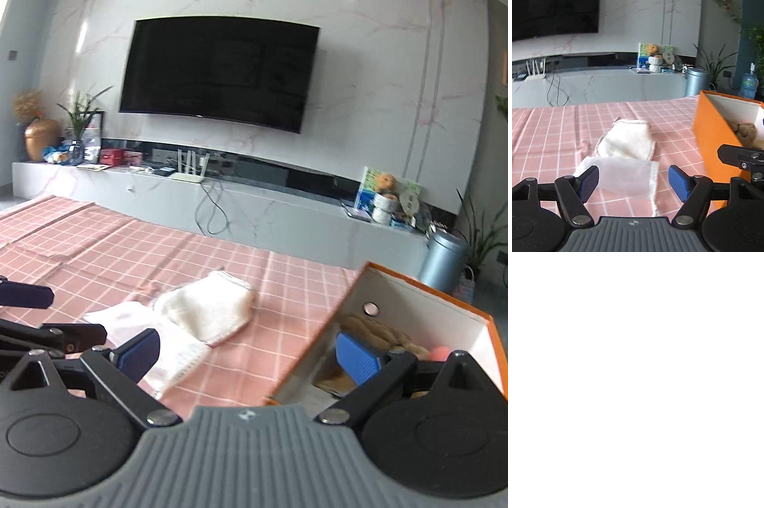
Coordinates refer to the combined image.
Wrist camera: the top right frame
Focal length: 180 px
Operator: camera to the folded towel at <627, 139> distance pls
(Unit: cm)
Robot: 39.2 cm.
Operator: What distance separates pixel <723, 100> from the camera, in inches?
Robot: 17.0 in.
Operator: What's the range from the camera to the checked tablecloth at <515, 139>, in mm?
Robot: 377 mm.
